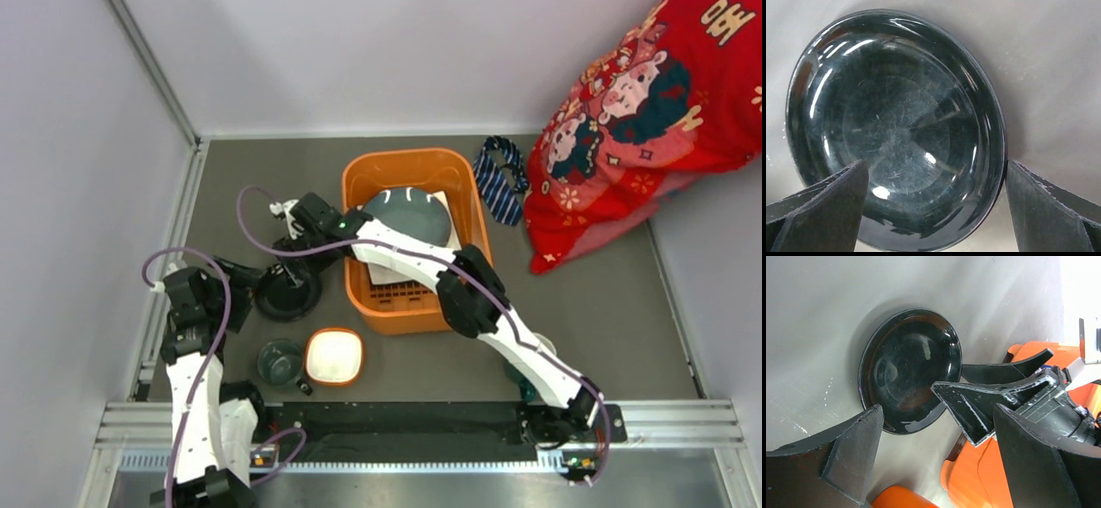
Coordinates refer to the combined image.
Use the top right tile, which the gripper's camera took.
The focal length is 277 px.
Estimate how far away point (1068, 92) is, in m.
0.137
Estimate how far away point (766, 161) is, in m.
0.228
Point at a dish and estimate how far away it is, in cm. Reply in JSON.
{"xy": [893, 119], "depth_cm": 17.1}
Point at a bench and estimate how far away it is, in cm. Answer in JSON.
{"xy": [1084, 42], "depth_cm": 13.0}
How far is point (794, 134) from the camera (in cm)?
18.5
